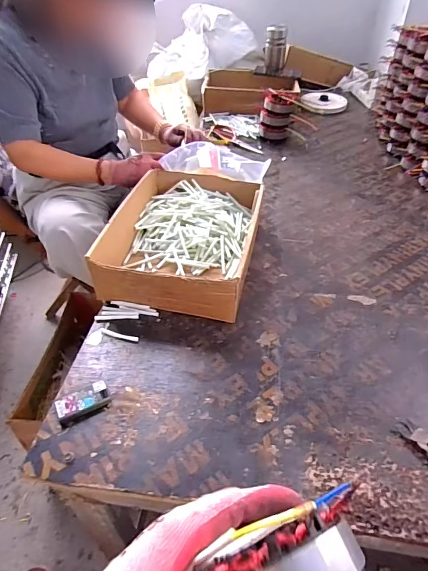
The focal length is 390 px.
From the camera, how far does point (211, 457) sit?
46.1cm

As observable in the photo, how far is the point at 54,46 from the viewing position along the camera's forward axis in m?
0.87

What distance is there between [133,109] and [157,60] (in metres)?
0.58

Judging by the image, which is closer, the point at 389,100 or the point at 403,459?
the point at 403,459

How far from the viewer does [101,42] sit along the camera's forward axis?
3.103ft

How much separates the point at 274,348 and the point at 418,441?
0.705 feet

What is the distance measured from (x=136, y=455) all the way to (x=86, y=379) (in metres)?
0.14

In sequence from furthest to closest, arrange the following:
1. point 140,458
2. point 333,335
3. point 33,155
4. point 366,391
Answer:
point 33,155 > point 333,335 > point 366,391 > point 140,458

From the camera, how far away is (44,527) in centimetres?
91.2

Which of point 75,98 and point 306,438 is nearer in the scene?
point 306,438

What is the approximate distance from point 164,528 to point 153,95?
1.34m

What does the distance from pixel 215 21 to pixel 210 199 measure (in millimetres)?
998

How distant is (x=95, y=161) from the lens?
0.89m

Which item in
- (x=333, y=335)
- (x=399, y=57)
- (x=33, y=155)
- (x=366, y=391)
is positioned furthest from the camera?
(x=399, y=57)

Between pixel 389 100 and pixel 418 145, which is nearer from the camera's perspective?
pixel 418 145

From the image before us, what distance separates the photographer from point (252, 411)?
0.51 m

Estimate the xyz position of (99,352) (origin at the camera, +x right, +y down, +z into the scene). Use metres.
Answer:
(-0.168, 0.098, 0.571)

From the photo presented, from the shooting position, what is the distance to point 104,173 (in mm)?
891

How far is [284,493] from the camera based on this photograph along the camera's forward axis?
9.85 inches

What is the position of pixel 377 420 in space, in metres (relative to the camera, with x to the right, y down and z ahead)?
(0.210, 0.174, 0.501)

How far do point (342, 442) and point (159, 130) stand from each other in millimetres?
936

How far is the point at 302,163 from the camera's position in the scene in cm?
104.7

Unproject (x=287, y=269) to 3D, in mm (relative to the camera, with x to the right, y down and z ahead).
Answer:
(137, -30, 721)
